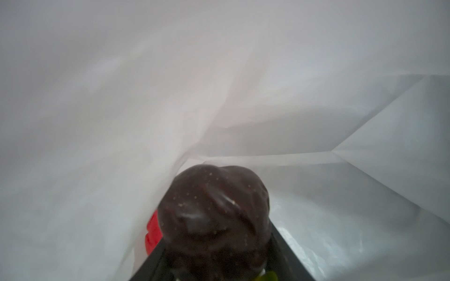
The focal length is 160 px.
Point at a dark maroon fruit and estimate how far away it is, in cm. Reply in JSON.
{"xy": [214, 214], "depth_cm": 6.2}
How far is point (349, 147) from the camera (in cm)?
17.5
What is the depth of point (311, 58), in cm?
22.4
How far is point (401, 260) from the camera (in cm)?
13.7
